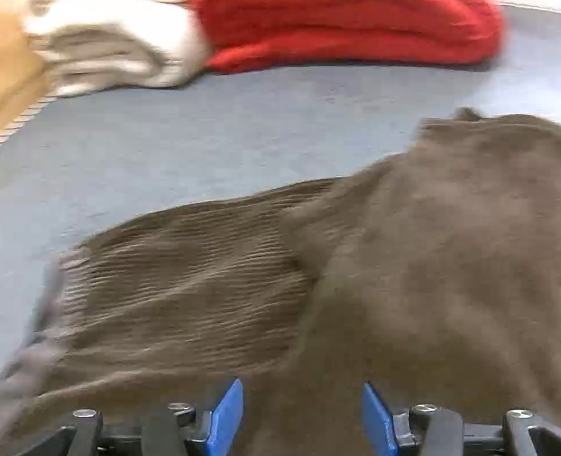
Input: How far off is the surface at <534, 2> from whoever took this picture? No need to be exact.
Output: 947 mm
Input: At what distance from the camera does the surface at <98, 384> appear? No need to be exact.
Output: 325 mm
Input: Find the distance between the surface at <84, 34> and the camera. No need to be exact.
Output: 915 mm
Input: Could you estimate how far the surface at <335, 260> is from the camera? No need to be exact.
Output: 347 mm
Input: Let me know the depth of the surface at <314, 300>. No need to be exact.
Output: 325 mm
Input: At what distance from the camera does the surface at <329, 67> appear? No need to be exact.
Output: 775 mm
